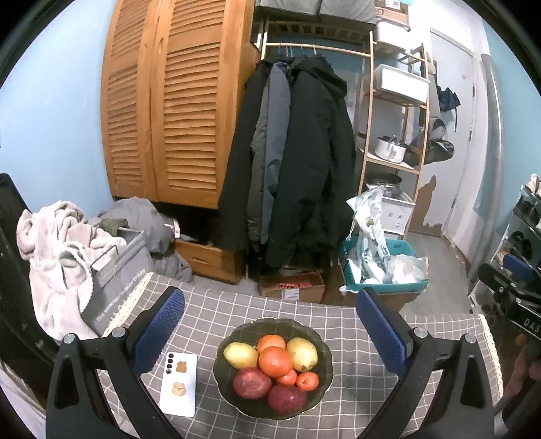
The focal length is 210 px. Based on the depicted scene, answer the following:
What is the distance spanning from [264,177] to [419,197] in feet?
5.27

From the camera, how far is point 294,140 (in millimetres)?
580

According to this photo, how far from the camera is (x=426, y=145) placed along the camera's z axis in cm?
66.7

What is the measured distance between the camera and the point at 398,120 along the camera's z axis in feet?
2.85

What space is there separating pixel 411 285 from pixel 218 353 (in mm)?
677

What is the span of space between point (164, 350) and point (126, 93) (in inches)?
39.28

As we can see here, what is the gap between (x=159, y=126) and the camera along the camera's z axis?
0.68 meters

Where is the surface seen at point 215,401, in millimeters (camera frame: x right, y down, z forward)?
(-106, 345, 295)

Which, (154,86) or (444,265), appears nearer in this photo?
(154,86)

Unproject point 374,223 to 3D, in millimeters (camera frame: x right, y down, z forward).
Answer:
(410, -17, 735)

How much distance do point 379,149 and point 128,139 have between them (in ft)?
3.77

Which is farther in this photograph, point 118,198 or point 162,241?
point 118,198

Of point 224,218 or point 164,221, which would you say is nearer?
point 224,218

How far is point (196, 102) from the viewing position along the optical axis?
0.62 meters

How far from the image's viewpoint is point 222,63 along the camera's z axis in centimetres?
52.8

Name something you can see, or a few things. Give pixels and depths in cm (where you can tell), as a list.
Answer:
- shelf rack (395, 135)
- dark bowl (324, 351): 36.8 cm
- cardboard box (294, 286): 91.5 cm
- white phone (179, 384): 30.5 cm
- teal bin (381, 270): 68.6 cm
- laundry basket (115, 270): 43.3 cm

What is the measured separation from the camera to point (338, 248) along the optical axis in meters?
0.79

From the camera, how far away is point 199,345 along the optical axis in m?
0.41
